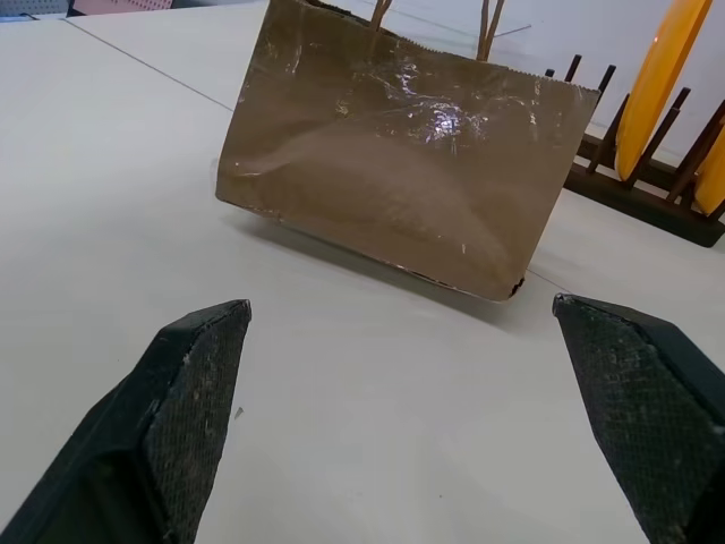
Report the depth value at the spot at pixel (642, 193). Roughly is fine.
42 cm
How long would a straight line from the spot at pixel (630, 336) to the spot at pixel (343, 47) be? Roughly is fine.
23 cm
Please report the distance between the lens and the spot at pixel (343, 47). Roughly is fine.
25 cm
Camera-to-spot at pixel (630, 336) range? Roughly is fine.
8 cm
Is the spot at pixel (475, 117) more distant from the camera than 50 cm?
No
